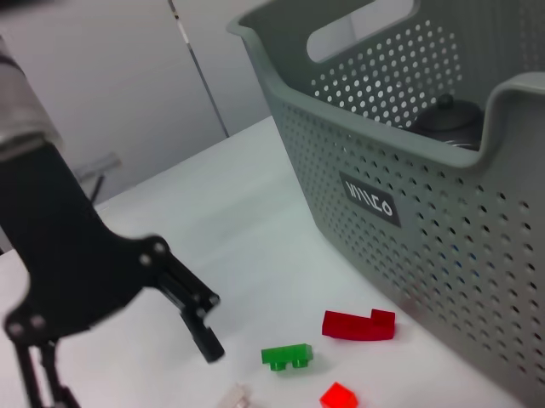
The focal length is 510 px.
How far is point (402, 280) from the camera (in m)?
0.322
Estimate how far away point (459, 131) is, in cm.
43.6
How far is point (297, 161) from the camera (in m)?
0.390
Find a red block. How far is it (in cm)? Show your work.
Location: (343, 326)
Endpoints: (323, 325), (394, 325)
Size in pixels = 394 - 323 = 71 px
Real size ≈ 4.7 cm
Depth = focal length * real size / size in pixels = 510 * 4.7 / 71 = 33.8 cm
